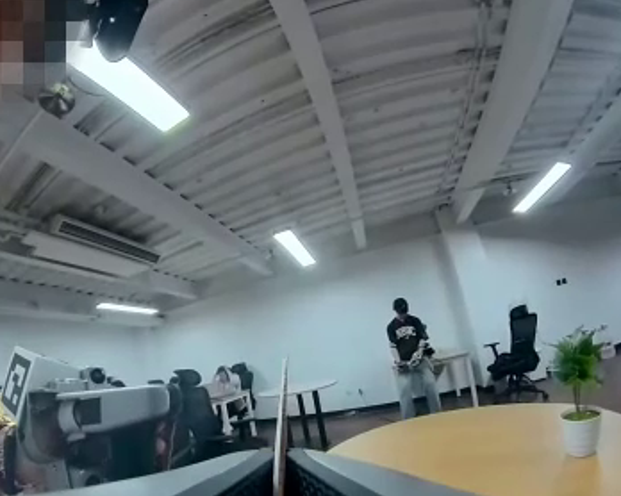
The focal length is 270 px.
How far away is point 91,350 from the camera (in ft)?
13.75

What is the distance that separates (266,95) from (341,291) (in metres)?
3.38

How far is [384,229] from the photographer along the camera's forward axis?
191.94 inches

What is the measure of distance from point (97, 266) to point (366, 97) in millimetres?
3659

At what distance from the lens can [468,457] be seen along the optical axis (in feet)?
1.92

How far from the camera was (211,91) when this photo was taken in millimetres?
1915

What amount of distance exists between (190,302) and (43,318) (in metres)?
2.97

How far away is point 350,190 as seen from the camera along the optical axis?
3084 millimetres

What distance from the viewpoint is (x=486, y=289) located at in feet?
12.96

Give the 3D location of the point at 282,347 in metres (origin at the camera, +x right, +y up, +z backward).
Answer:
(-0.496, -1.780, -4.619)

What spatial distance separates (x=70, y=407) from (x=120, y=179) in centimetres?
255.7

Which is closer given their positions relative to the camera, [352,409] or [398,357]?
[398,357]

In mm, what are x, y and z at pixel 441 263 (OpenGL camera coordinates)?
(2241, -185, -4459)

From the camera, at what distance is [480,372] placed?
3.52 meters

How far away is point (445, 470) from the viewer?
549 mm

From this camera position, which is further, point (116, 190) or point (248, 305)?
point (248, 305)

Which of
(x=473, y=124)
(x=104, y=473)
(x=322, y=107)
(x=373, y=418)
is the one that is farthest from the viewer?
(x=373, y=418)

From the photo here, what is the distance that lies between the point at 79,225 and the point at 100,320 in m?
3.02

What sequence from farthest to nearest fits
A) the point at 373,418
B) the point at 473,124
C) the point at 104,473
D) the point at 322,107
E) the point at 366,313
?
the point at 366,313 > the point at 373,418 > the point at 473,124 > the point at 322,107 > the point at 104,473

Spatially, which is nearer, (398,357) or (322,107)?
(322,107)

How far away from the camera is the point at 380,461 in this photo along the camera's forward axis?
686 millimetres

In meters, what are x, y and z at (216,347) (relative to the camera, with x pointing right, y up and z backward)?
(-1.896, -1.938, -4.935)

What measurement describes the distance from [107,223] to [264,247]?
99.39 inches
